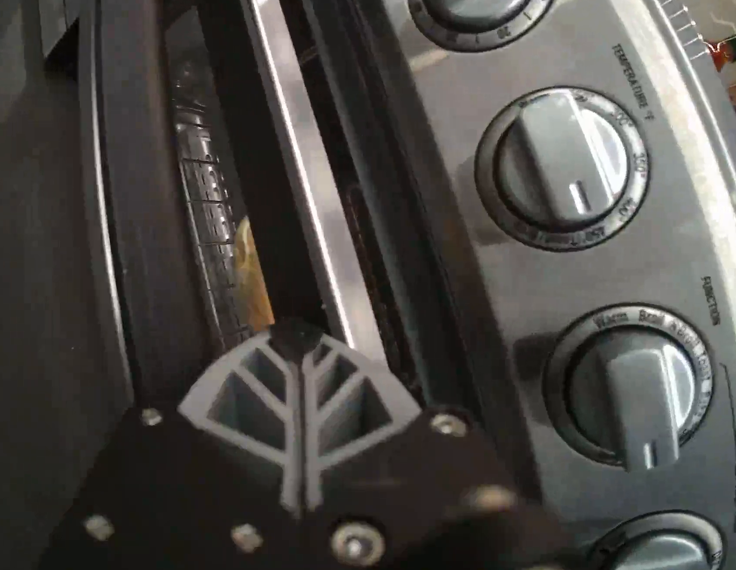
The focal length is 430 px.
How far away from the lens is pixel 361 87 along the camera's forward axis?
17.1 cm

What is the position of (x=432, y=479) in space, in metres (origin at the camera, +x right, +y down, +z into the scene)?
(0.010, 0.030, 0.068)

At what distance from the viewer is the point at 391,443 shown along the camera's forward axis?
75mm

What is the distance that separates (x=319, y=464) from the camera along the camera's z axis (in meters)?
0.072

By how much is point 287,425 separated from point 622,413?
0.317 ft

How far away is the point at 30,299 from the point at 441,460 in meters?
0.276

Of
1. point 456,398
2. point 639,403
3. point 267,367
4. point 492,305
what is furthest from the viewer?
point 456,398

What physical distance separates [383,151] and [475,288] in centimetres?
6.6

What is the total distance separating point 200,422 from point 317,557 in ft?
0.112

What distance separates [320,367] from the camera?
9.9 centimetres

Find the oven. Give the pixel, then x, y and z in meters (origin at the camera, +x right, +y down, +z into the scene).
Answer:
[529, 133], at (0.047, -0.042, 0.119)

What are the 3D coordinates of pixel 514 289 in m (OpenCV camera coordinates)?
(0.047, 0.002, 0.142)

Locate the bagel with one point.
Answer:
(251,271)

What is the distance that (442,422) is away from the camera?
0.081 metres

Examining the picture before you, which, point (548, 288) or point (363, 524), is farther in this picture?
point (548, 288)

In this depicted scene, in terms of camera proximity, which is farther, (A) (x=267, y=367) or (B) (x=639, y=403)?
(B) (x=639, y=403)

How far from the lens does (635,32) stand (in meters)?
0.118

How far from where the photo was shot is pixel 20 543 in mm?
199

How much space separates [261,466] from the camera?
72 mm

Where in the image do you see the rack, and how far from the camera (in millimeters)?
(213, 187), 311 millimeters
